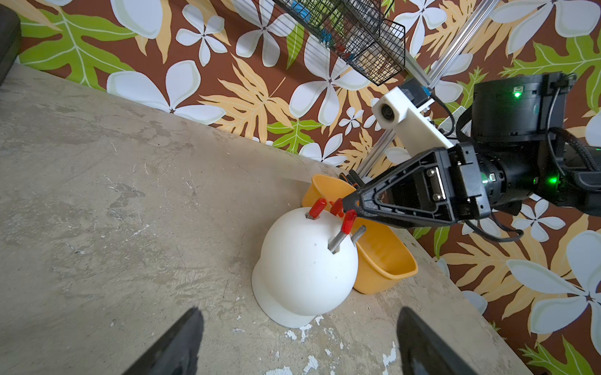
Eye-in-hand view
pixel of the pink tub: not in the image
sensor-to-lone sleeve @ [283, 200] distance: not visible
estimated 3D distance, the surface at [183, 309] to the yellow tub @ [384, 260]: 16 inches
